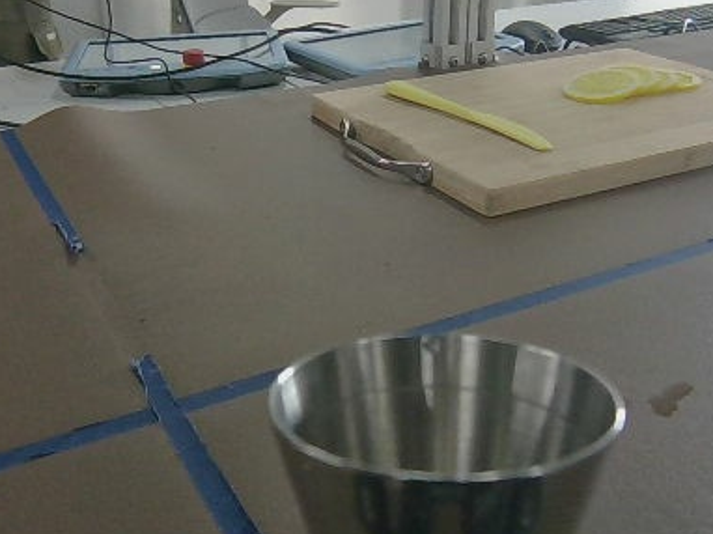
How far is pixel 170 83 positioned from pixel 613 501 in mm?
935

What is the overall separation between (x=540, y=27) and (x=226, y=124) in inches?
32.31

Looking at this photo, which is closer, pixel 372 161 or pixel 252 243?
pixel 252 243

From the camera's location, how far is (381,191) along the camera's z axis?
529 millimetres

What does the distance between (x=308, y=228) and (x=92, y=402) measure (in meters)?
0.178

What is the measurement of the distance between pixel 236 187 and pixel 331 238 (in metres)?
0.097

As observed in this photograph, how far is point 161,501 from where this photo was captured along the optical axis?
288mm

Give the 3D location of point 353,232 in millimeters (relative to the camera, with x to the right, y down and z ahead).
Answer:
(-2, -19, 476)

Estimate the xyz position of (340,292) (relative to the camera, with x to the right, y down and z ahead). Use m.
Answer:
(-0.008, 0.012, 0.414)

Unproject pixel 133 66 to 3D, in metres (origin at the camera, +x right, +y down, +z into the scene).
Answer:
(-0.293, -0.264, 1.135)

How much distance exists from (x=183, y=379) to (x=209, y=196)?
0.198m

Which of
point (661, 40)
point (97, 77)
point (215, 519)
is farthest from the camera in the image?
point (97, 77)

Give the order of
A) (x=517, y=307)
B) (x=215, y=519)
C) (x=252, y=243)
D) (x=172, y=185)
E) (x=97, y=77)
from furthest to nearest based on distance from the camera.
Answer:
(x=97, y=77)
(x=172, y=185)
(x=252, y=243)
(x=517, y=307)
(x=215, y=519)

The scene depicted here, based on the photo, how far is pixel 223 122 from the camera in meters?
0.664

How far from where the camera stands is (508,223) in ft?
1.596

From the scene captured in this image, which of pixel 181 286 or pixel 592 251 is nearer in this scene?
pixel 181 286

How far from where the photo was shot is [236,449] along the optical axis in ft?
1.020

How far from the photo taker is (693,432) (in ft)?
1.036

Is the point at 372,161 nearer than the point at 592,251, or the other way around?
the point at 592,251

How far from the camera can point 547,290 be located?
413 mm

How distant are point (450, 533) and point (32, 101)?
1058mm

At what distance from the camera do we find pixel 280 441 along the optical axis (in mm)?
176

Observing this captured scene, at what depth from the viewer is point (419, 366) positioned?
0.207 meters
